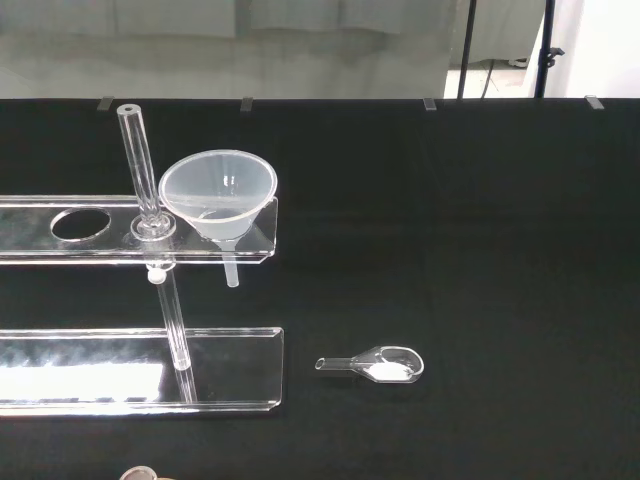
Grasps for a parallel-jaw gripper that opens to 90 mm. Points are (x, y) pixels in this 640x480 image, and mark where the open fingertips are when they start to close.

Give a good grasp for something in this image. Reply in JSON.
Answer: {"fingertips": [[360, 344], [429, 387]]}

